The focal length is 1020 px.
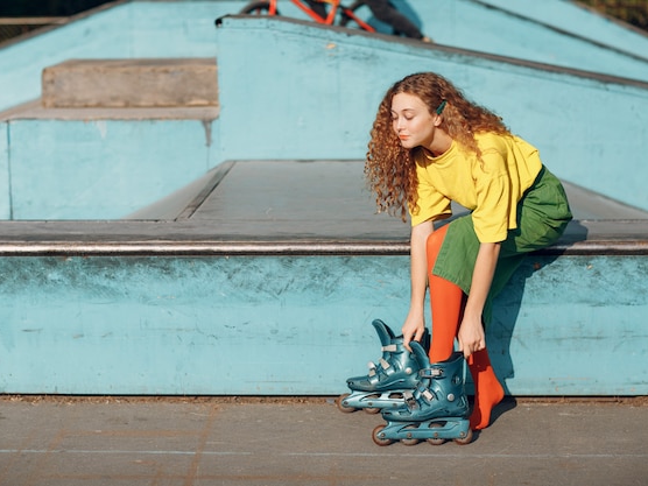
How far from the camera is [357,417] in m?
4.20

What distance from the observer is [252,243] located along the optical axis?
14.0 feet

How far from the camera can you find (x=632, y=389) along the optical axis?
4365mm

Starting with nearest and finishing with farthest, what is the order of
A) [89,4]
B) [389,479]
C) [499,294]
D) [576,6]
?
[389,479] < [499,294] < [576,6] < [89,4]

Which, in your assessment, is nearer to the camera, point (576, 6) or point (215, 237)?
point (215, 237)

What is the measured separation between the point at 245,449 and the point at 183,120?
4218mm

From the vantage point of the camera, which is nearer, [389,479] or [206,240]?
[389,479]

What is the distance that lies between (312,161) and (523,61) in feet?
5.57

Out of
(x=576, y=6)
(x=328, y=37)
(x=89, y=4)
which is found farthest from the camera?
(x=89, y=4)

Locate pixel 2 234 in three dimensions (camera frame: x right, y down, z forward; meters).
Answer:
(-1.41, -0.04, 4.49)

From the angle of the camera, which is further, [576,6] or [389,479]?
[576,6]

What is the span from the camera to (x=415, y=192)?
156 inches

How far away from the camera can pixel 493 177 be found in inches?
144

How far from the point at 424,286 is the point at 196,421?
1096mm

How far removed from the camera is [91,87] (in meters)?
8.57

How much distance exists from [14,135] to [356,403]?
15.2 ft

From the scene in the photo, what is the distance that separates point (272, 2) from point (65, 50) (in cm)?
247

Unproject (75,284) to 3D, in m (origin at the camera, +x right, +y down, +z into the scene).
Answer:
(-1.05, 0.18, 4.31)

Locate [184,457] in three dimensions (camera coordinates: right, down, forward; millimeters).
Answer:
(-516, 795, 3795)

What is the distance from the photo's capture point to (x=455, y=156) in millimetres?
3792

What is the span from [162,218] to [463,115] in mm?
2032

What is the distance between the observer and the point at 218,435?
4.03 metres

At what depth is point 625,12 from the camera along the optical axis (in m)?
18.5
